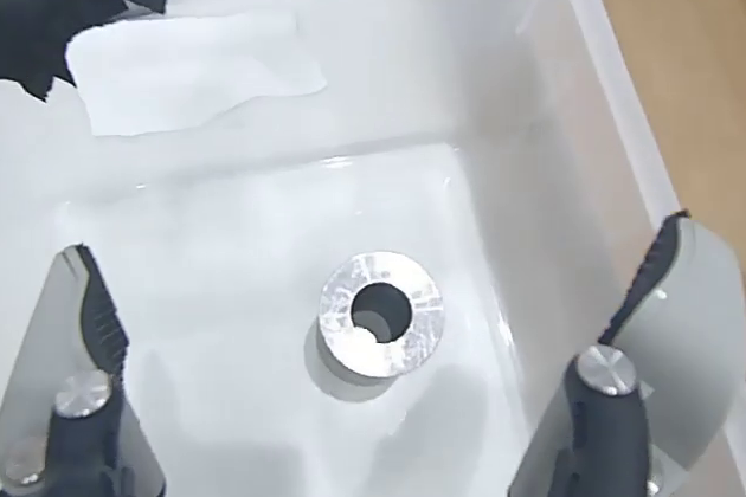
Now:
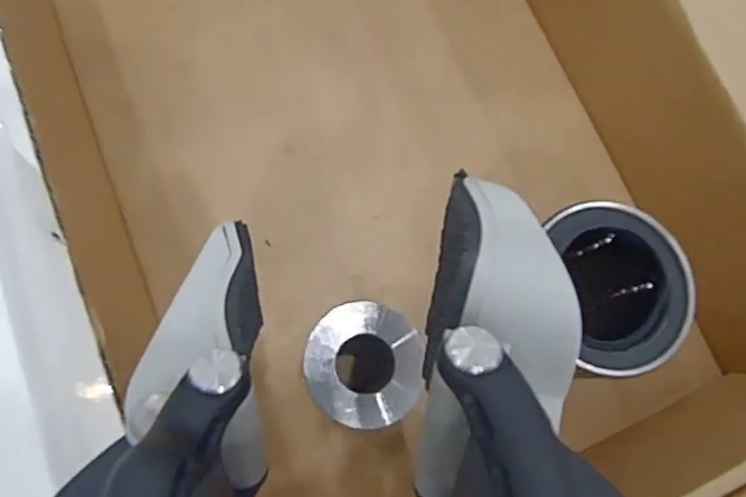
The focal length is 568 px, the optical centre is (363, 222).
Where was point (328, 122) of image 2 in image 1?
[671, 105]
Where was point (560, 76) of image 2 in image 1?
out of view
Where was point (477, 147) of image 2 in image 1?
out of view
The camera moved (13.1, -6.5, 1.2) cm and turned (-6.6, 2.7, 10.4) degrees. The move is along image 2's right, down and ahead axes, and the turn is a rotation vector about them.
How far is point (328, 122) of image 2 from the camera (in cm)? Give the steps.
In image 1: (671, 105)
Lens distortion: too large to triangulate
Depth by eye ≈ 24.1 cm
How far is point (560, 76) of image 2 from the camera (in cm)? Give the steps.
In image 1: out of view, so can't triangulate
Depth by eye ≈ 25.3 cm
